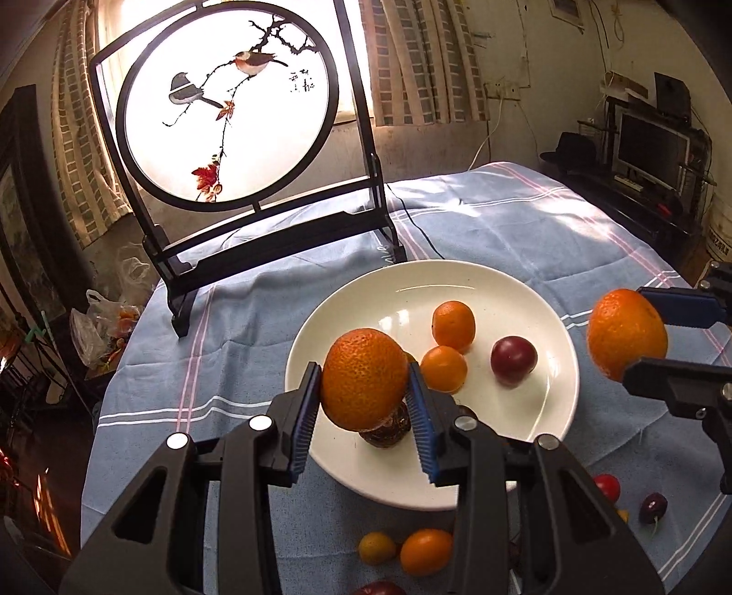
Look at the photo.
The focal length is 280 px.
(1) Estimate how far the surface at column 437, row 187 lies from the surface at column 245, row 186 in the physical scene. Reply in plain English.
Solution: About 0.403 meters.
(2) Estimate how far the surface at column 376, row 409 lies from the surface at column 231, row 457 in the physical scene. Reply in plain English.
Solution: About 0.055 meters.
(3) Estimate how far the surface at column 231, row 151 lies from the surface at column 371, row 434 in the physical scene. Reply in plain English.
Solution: About 0.352 meters.
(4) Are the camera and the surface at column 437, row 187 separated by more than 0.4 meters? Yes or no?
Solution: yes
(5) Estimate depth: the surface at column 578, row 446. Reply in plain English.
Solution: Approximately 0.154 meters.
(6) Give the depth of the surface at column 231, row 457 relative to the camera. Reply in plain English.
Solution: About 0.060 meters.
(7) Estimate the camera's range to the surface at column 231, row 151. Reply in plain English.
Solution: Close to 0.295 meters.
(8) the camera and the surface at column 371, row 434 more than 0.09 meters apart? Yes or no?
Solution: yes
